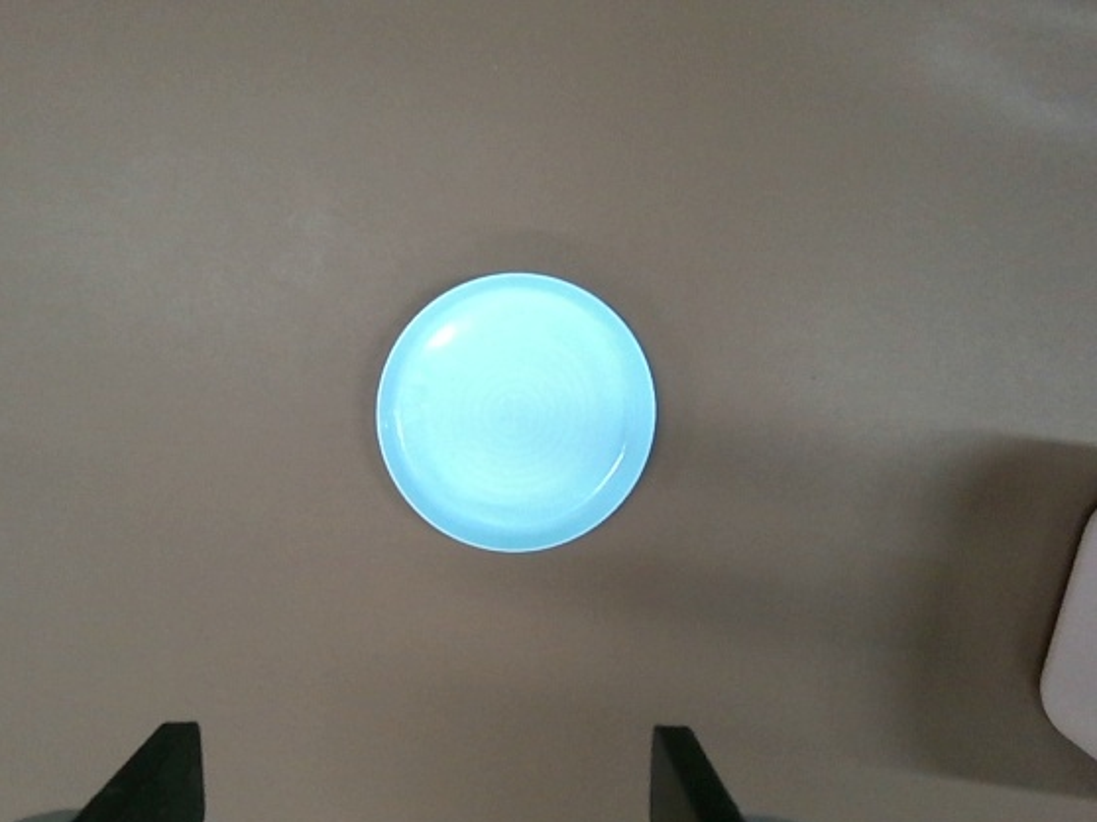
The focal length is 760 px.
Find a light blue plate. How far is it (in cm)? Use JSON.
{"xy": [518, 394], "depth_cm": 51.6}
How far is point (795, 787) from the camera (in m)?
0.57
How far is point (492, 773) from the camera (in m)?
0.57
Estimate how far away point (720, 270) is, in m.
0.51
